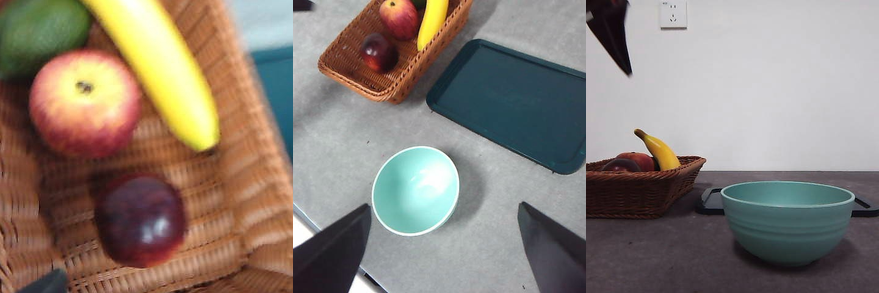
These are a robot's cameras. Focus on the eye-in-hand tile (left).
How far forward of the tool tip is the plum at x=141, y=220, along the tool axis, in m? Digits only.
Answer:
0.115
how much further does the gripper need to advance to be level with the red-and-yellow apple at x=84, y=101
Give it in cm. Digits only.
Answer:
14.3
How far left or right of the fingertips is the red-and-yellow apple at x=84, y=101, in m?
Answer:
0.074 left
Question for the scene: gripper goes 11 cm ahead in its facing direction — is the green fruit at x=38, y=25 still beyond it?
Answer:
Yes
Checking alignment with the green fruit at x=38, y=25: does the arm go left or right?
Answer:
left
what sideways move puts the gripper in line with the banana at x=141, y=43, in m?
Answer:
0.046 left
